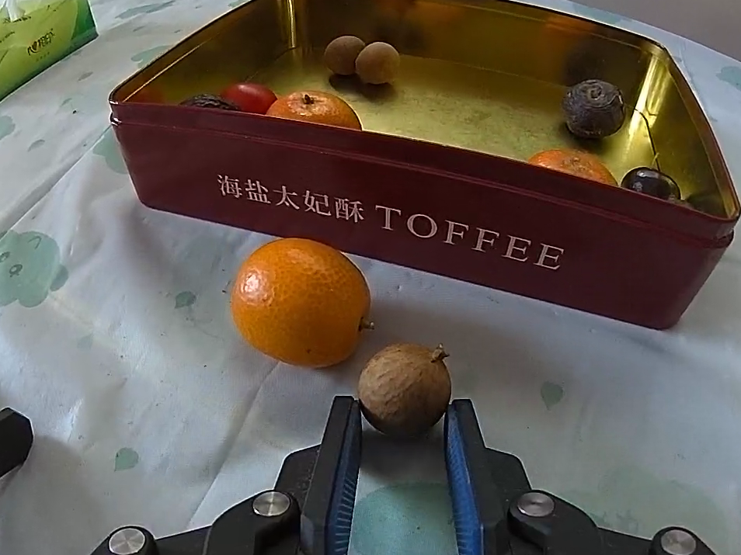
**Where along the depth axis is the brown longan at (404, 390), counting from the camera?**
Approximately 114 millimeters.

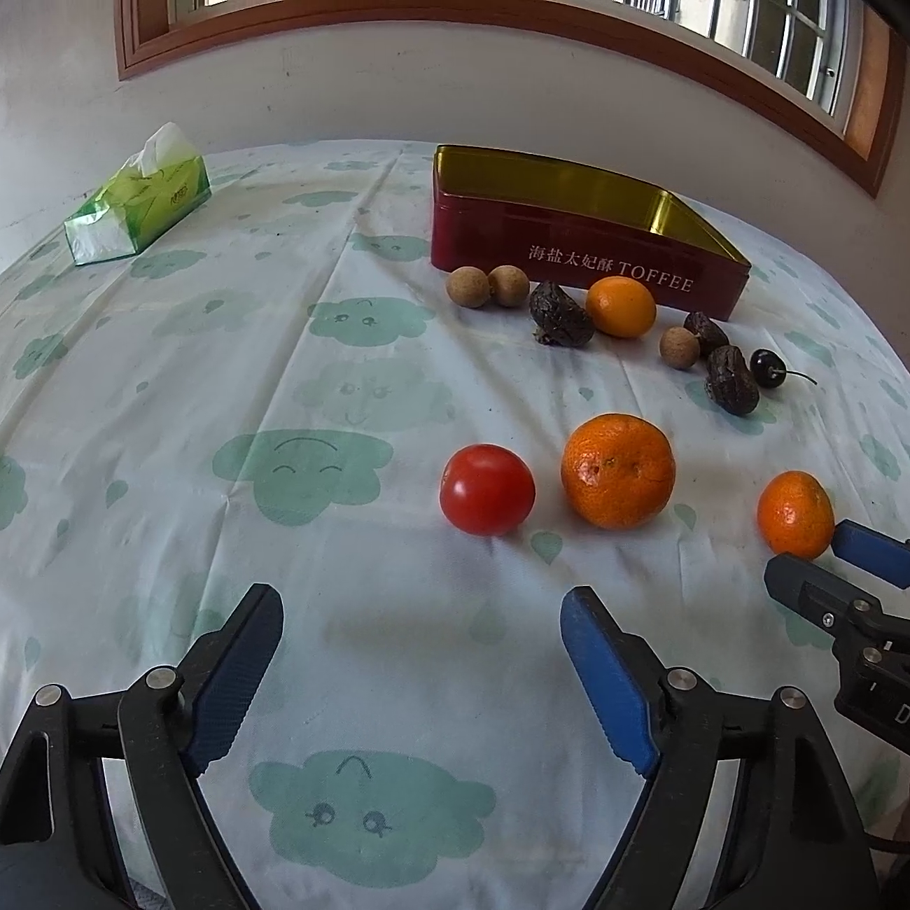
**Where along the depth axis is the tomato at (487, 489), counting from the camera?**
Approximately 130 millimeters.

